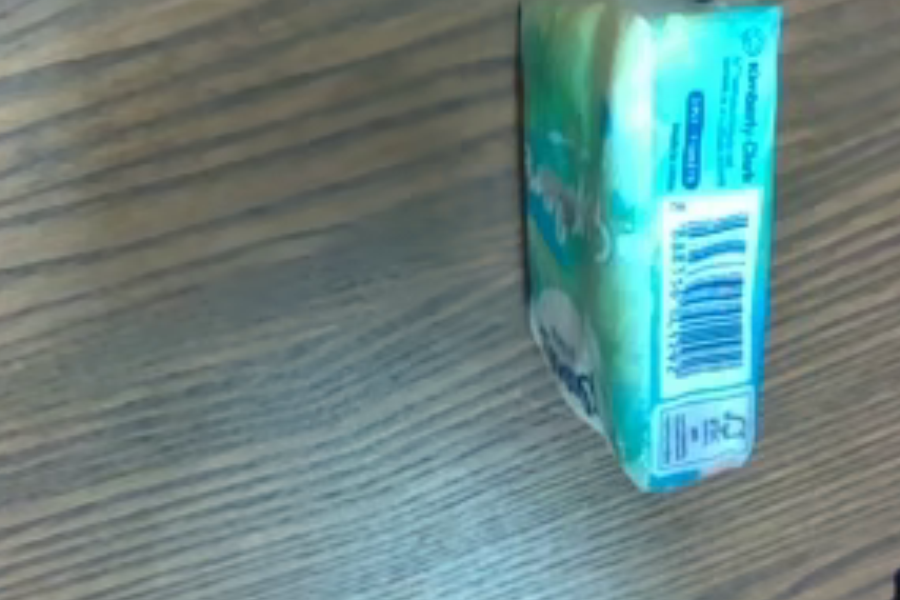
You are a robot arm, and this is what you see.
<question>From this vantage point, how far off is the green packet located at [645, 55]? Tell me briefly.</question>
<answer>It's roughly 145 mm from the lens.</answer>
<question>How wide is the barcode located at [708, 244] from the gripper's point of view? Tell me briefly.</question>
<answer>Probably around 13 mm.</answer>
